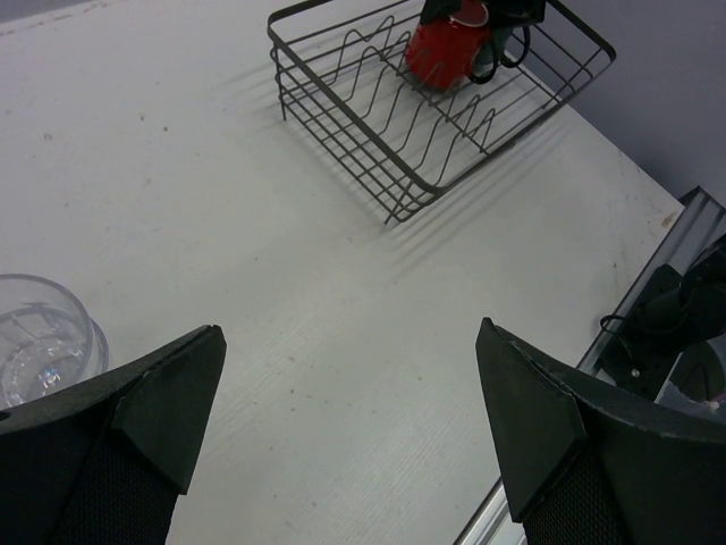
how much farther is the surface at (516, 102) compared to the surface at (133, 32)
Use cm. Round it.
Approximately 14 cm.

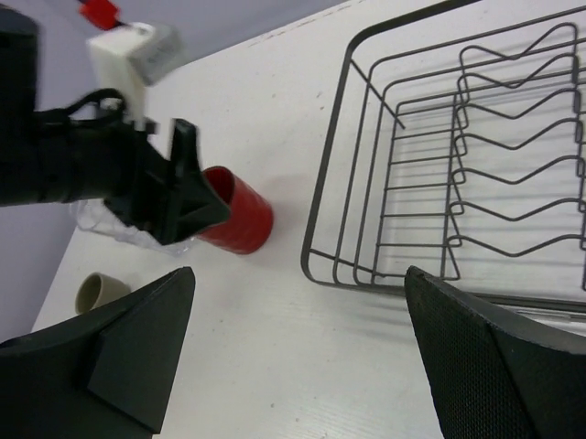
how much farther is the surface at (102, 262) compared to the surface at (309, 376)
Use cm. Round it.
Approximately 28 cm.

